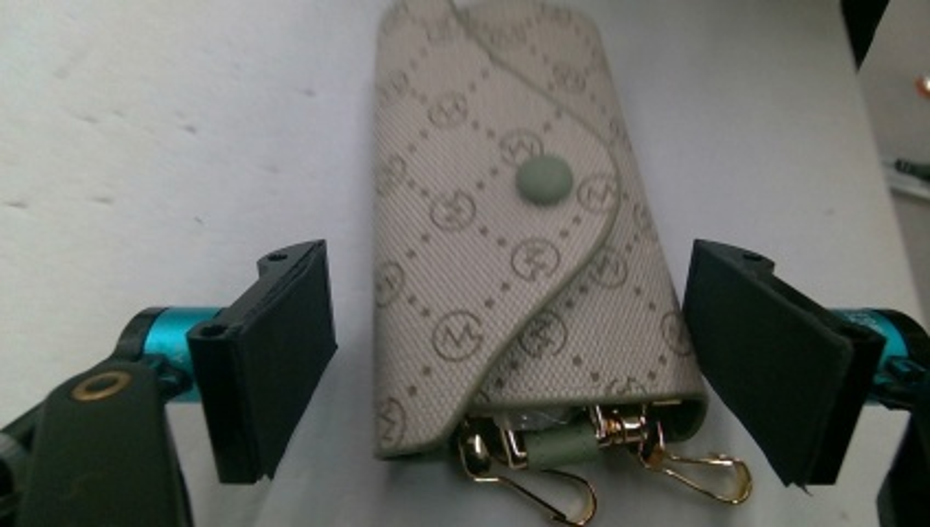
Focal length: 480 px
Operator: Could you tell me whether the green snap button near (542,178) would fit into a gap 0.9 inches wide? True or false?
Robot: True.
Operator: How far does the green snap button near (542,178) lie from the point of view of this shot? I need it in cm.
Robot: 11 centimetres.
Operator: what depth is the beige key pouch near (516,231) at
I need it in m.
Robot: 0.11 metres.
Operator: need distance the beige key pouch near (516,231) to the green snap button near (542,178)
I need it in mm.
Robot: 14 millimetres.
